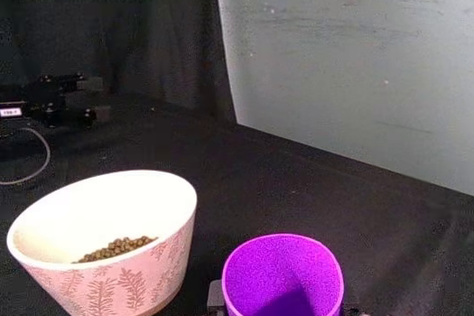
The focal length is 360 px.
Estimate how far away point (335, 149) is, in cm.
88.2
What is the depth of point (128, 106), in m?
0.805
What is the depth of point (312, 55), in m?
0.835
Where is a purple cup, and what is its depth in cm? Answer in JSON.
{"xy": [282, 279], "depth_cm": 16.7}
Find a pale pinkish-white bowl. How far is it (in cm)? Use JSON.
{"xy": [117, 292], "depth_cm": 22.7}
